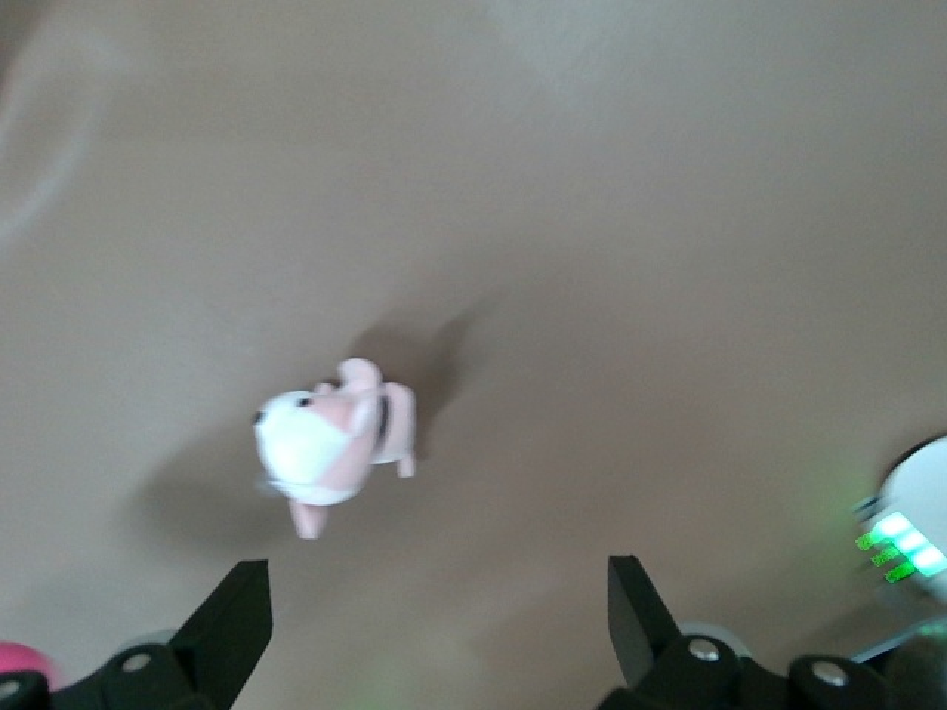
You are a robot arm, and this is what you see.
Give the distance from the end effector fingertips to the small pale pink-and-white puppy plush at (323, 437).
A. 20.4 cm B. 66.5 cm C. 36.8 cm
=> C
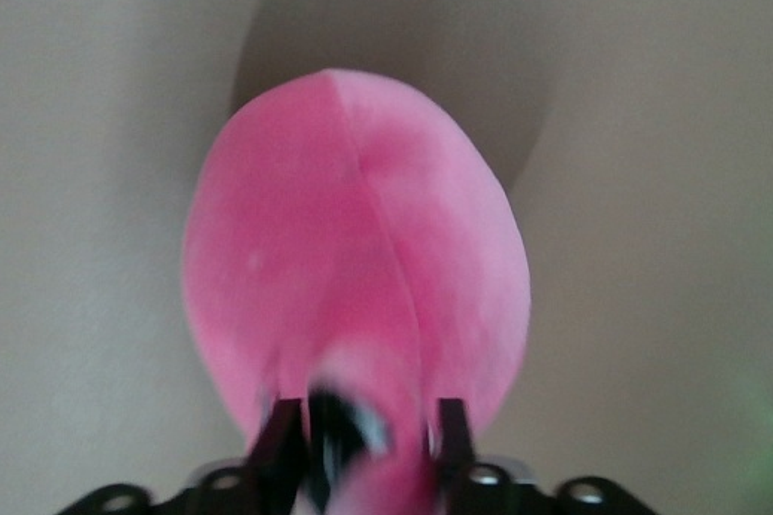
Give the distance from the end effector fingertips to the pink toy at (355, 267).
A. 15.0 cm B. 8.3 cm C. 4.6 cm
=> C
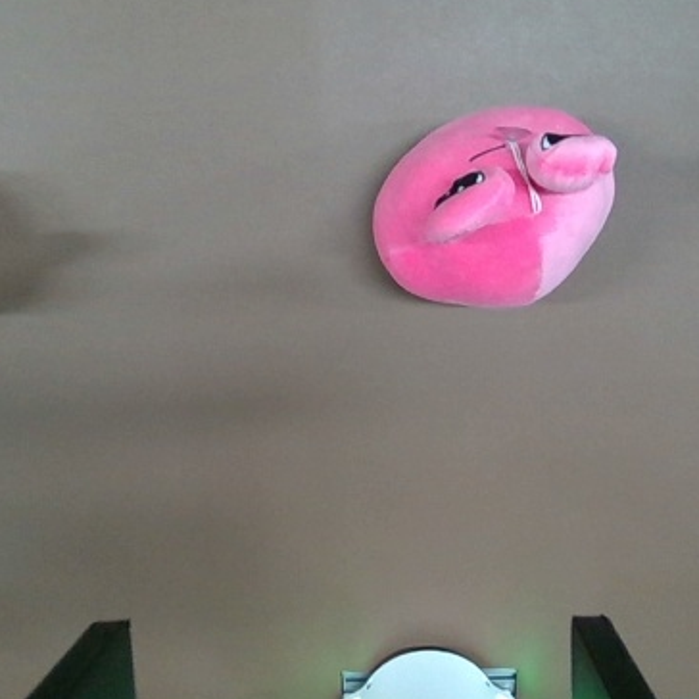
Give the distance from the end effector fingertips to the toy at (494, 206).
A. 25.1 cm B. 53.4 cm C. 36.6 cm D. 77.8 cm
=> C
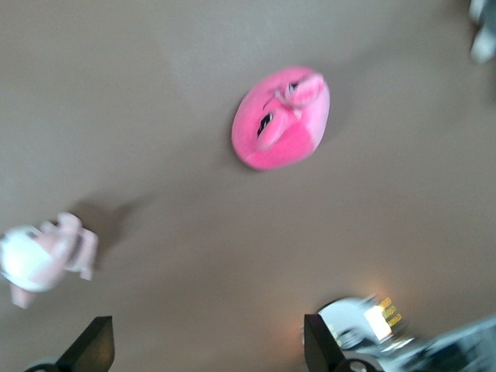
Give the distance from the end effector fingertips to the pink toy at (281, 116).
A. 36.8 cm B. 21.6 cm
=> A
